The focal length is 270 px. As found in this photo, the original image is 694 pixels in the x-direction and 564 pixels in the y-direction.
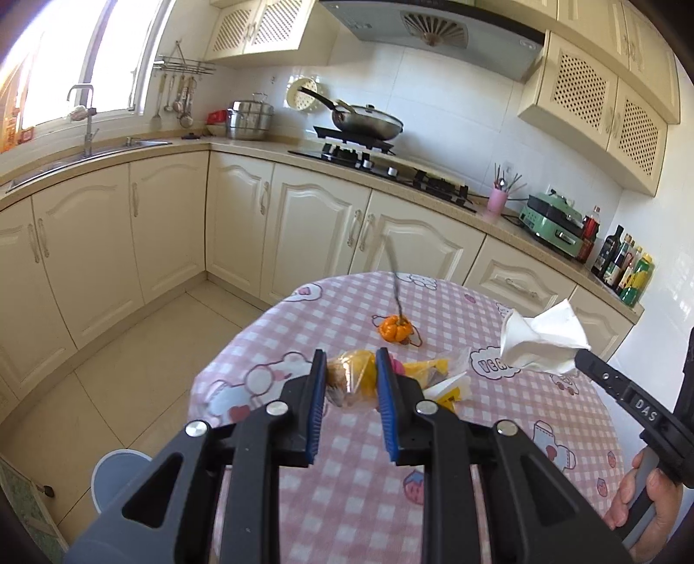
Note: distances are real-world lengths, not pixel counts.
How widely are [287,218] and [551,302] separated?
1070 millimetres

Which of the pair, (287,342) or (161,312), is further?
(161,312)

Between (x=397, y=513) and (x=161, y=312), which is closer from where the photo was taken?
(x=397, y=513)

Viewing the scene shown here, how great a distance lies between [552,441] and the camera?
0.214 m

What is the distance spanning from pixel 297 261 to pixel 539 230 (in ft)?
3.271

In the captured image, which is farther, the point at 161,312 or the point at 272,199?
the point at 161,312

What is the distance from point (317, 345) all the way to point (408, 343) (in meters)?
0.113

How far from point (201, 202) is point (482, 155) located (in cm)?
143.0

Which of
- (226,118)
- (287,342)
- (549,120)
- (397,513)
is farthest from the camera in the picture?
(226,118)

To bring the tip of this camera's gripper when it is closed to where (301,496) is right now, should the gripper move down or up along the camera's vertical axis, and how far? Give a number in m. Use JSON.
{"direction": "down", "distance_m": 0.109}

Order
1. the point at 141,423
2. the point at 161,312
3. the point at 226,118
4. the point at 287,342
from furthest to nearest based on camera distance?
the point at 226,118 → the point at 161,312 → the point at 141,423 → the point at 287,342

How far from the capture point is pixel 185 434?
62mm

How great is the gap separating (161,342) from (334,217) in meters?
0.942

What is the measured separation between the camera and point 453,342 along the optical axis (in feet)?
1.105

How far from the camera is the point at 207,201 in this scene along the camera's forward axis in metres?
1.151

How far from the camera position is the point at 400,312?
1.195ft

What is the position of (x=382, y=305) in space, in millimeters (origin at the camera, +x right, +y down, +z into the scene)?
(45, 21, 367)

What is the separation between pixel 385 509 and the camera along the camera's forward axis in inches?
5.74

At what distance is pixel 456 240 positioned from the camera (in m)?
0.823

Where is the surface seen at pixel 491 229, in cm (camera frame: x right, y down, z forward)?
(45.6, -19.6, 76.1)

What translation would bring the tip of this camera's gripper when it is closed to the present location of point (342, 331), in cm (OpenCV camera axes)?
(-0.8, 1.2, 17.5)

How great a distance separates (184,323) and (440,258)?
1169 mm

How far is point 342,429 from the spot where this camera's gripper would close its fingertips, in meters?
0.107

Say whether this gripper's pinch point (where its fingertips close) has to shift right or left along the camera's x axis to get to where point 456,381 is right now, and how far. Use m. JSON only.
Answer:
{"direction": "right", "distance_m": 0.063}

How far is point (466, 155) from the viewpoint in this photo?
1140mm

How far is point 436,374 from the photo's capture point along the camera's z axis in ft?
0.489

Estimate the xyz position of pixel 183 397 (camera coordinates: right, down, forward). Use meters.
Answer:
(-0.633, 0.406, 0.812)
